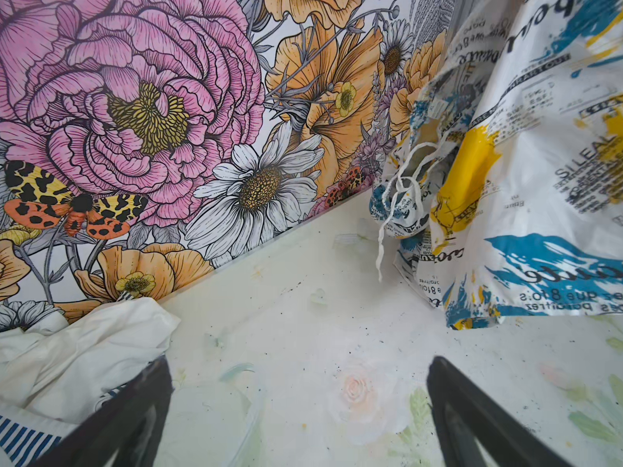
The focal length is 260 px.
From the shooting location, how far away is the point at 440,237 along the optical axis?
345 mm

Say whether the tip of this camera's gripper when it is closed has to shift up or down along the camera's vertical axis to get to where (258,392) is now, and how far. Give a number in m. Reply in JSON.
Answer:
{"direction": "down", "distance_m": 0.174}

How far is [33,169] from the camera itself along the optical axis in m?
0.30

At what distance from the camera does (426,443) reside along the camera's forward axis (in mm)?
362

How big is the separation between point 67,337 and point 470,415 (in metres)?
0.50

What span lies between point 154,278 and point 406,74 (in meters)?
0.71

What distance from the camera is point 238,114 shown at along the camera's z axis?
16.92 inches

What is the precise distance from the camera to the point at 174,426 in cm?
36.6

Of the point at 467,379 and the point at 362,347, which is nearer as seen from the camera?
the point at 467,379

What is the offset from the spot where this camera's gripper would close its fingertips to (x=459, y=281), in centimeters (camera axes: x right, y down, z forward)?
(17.4, 0.3, 21.5)

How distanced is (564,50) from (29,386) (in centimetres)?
65.1

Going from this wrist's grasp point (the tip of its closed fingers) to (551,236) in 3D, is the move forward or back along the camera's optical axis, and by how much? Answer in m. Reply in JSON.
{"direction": "forward", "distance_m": 0.157}

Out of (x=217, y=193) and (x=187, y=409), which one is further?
(x=217, y=193)

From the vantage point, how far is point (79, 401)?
0.33 m

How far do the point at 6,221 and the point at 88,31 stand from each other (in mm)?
243

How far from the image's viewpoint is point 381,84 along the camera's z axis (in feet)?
1.98

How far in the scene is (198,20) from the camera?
0.33 metres

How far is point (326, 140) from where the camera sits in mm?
584

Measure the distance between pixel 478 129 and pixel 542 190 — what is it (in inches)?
3.14

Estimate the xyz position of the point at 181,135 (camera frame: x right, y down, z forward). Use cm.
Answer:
(-19.9, -14.1, 39.0)

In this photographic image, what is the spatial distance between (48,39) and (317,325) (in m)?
0.50

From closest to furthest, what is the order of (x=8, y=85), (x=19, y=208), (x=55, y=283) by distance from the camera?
(x=8, y=85) → (x=19, y=208) → (x=55, y=283)

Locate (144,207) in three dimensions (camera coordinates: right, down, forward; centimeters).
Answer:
(-27.0, -4.0, 41.2)

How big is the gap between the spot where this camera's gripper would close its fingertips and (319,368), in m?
0.36

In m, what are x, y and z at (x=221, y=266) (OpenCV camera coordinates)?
(-0.203, 0.067, 0.581)

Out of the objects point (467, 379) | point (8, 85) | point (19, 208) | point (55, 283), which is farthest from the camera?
point (55, 283)

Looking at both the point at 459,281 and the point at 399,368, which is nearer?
the point at 459,281
